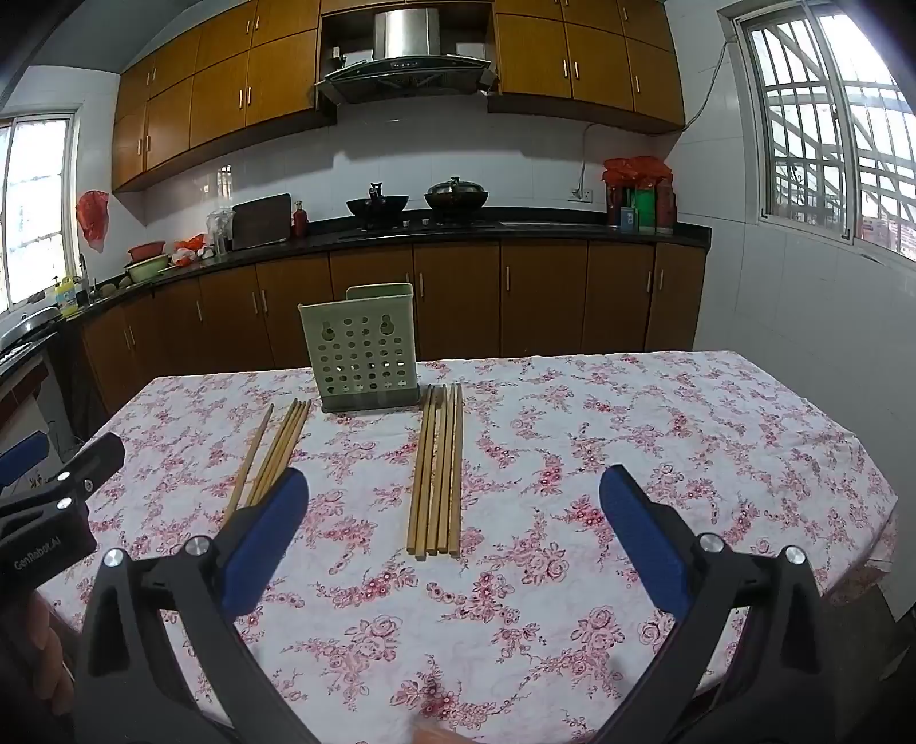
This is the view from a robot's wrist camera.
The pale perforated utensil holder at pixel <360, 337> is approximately 5 in in width.
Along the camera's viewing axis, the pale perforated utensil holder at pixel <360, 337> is 15 in out.
